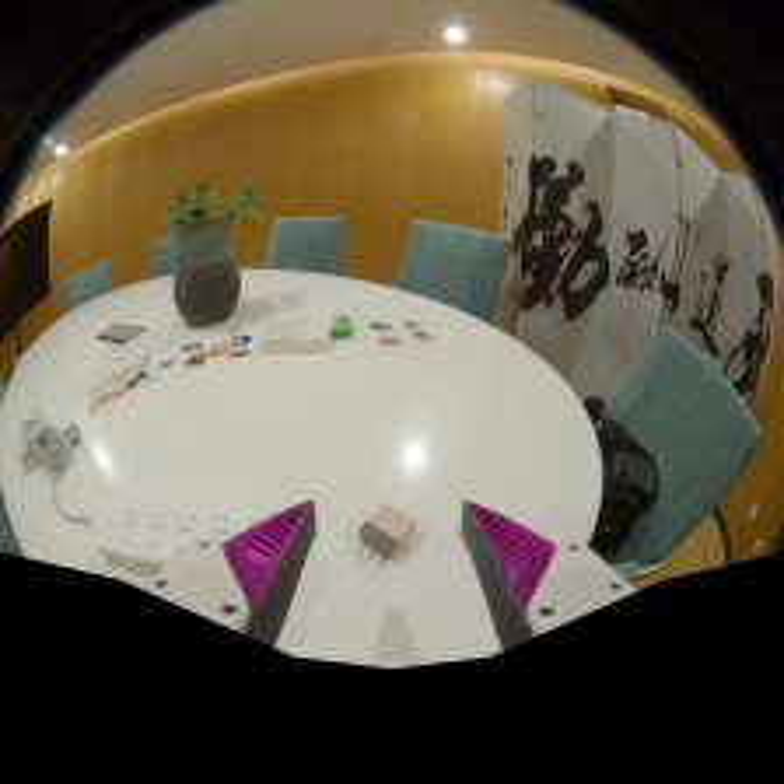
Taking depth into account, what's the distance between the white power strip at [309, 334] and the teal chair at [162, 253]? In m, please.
1.704 metres.
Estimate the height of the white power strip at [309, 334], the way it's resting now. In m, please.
0.030 metres.
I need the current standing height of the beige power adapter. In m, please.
0.032 metres.
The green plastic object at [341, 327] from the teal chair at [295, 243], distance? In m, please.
1.136 metres.
